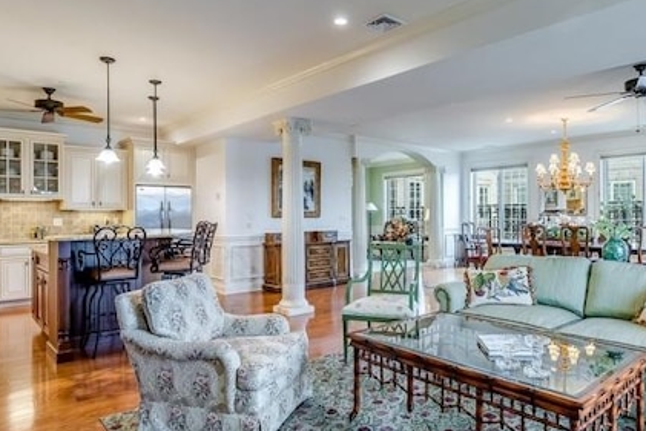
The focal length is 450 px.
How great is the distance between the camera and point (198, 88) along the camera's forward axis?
5.75 m

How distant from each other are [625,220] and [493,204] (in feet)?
9.46

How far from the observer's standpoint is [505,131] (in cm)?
818

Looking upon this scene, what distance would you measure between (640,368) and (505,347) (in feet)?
2.24

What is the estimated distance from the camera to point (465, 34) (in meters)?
3.35

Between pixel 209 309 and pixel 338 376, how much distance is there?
118 cm

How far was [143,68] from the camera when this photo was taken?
498cm

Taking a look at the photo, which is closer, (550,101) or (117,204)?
(550,101)

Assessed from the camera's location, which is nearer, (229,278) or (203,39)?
(203,39)

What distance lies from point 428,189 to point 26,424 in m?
9.19

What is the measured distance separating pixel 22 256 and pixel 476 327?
6536 millimetres

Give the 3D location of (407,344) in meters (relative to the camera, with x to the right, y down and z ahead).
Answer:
(0.51, 0.77, 2.63)

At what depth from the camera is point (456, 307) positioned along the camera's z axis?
12.1ft

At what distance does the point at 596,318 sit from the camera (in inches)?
126

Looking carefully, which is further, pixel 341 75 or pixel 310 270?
pixel 310 270

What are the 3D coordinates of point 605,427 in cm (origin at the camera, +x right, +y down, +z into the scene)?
(129, 97, 194)

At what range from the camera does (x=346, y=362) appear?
3812 millimetres

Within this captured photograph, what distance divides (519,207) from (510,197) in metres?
0.36

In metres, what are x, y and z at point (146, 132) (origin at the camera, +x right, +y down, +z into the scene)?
(-3.17, -1.50, 8.35)

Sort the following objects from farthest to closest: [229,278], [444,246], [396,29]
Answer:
[444,246]
[229,278]
[396,29]

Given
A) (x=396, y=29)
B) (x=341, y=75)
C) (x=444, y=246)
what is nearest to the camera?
(x=396, y=29)

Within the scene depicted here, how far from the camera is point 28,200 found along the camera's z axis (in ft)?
23.2

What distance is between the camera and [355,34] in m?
3.96
